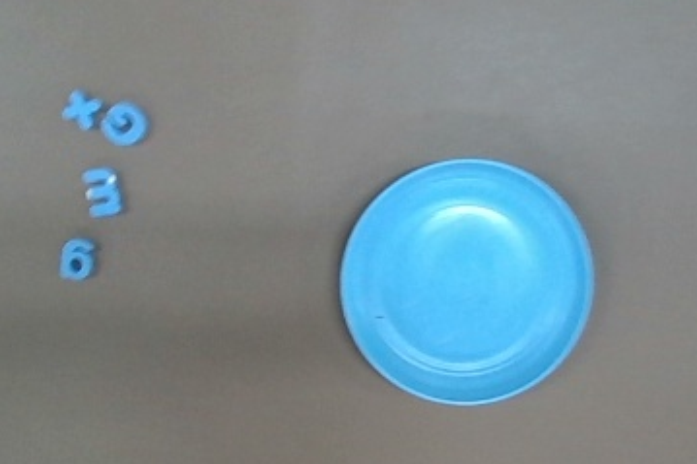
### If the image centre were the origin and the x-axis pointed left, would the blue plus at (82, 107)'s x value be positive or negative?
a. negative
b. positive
b.

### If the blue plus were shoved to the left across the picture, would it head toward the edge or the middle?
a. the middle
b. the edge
b.

